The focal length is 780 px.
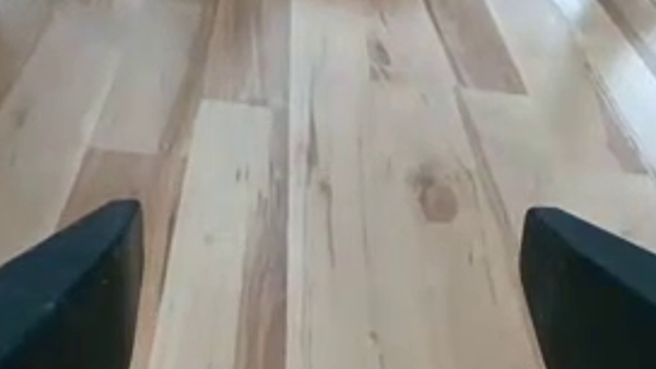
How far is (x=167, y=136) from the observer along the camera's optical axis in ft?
1.15

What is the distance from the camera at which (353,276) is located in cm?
30.0

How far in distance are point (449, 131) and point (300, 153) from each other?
80mm

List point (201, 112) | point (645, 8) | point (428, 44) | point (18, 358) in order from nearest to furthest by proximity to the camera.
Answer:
point (18, 358) < point (201, 112) < point (428, 44) < point (645, 8)

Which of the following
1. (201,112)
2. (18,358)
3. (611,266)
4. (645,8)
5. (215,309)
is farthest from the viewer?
(645,8)

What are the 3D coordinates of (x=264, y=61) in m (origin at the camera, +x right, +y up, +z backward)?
(-0.035, 0.067, -0.416)

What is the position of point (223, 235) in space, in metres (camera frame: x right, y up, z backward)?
(-0.041, -0.019, -0.305)

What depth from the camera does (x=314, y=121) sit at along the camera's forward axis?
0.38 metres

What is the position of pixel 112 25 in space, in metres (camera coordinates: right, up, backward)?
(-0.120, 0.088, -0.422)

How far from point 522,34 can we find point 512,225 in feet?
0.64

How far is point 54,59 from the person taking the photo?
386 millimetres

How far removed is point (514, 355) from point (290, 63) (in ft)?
0.67

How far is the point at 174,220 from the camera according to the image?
0.31 metres

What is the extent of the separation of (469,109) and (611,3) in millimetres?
211

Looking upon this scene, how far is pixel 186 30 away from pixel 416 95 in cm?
13.2

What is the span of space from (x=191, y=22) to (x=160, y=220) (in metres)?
0.17

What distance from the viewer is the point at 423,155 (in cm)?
37.0

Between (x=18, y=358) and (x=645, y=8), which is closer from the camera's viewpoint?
(x=18, y=358)

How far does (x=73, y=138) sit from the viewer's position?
1.110 feet

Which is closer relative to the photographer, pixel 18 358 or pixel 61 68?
pixel 18 358

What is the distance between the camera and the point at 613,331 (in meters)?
0.09

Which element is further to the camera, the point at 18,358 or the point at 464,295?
the point at 464,295

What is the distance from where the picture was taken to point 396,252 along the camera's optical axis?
0.31 metres
